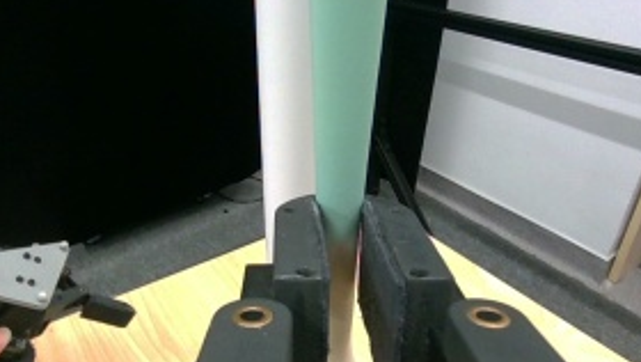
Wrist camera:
For the log: distance between the white pole at [282, 69] and the spot at [404, 269]?
a: 64 mm
b: 109 mm
Answer: a
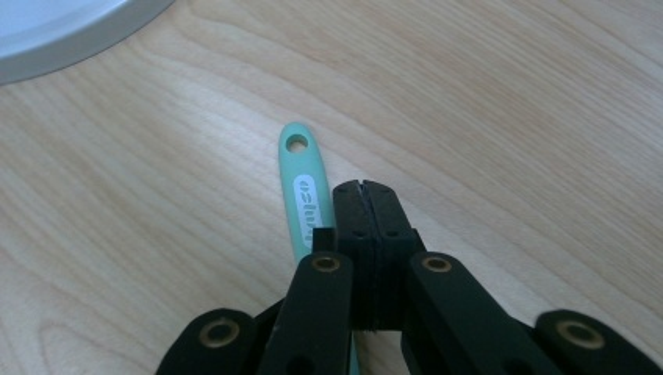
For the log: distance between the spot at [110, 144] and the teal handle at [302, 180]?
a: 173 mm
b: 73 mm
c: 112 mm
Answer: b
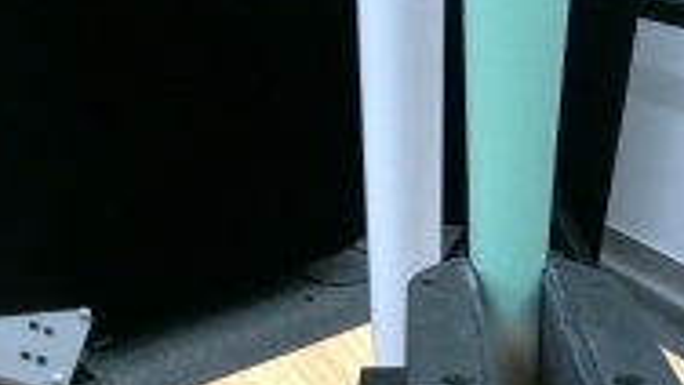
For the log: distance between the spot at [576, 288] and the handle at [518, 59]?
a: 9 mm
b: 16 mm
c: 56 mm
d: 30 mm
Answer: d
